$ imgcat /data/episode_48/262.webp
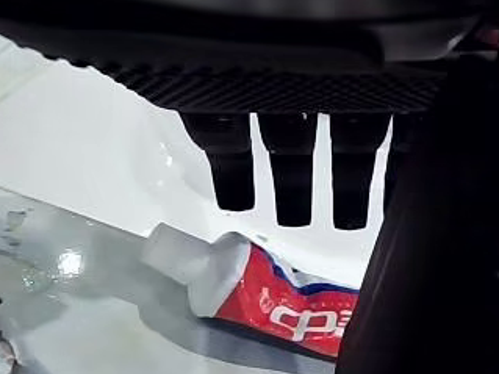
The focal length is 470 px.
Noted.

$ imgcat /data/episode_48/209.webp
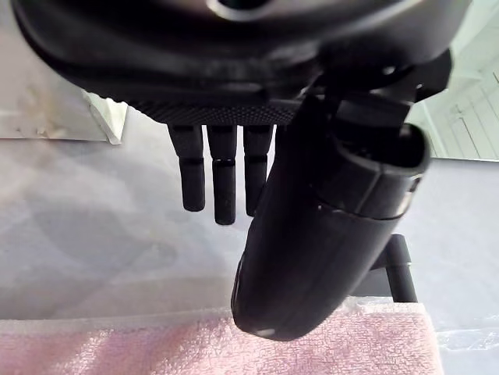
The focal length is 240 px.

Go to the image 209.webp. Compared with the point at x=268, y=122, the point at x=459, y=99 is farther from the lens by 17.0 cm.
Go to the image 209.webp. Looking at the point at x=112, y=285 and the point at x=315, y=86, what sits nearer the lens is the point at x=315, y=86.
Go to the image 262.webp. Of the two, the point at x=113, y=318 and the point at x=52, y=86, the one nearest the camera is the point at x=113, y=318.
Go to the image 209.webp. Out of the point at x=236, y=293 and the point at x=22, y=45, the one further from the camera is the point at x=22, y=45.
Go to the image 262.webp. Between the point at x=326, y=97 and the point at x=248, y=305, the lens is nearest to the point at x=326, y=97.
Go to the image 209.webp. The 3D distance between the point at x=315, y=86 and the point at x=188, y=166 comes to 9.9 cm.
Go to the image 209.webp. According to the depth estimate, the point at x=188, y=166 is 13.5 cm from the camera.
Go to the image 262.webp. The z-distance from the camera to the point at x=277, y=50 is 5.8 cm.
